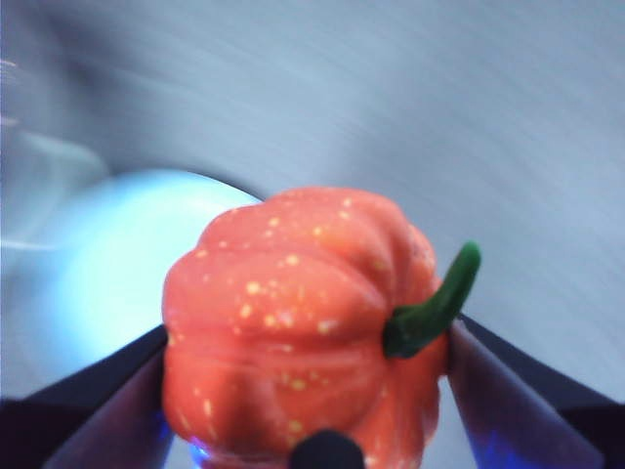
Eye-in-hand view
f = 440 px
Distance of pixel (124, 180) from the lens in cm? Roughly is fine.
About 39cm.
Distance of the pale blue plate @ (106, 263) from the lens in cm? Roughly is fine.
About 37cm.
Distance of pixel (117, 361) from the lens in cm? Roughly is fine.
About 10cm.
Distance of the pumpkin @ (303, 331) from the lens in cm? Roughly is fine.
About 8cm.
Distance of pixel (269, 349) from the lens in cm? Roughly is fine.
About 8cm.
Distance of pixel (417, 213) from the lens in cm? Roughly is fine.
About 45cm.
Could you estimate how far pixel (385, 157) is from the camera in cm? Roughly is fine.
About 45cm.
